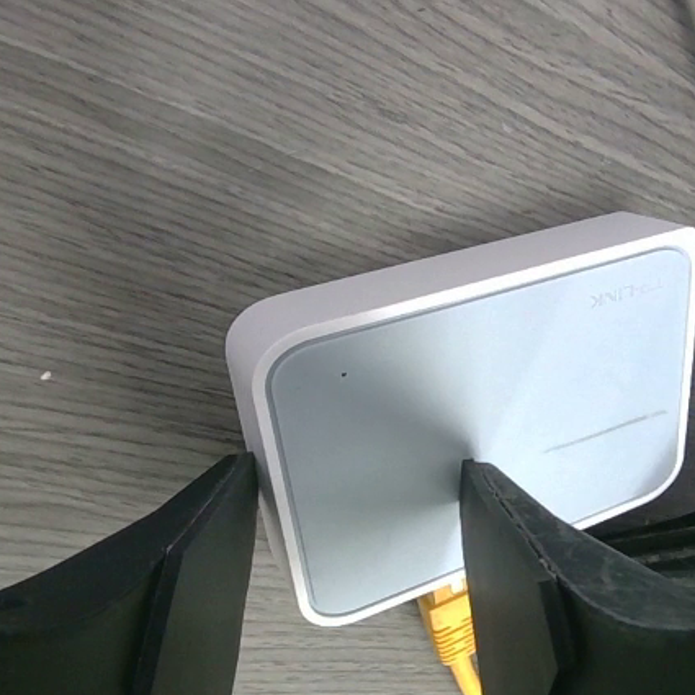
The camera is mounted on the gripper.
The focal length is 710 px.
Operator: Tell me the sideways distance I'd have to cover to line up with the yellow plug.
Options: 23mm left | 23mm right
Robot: 23mm right
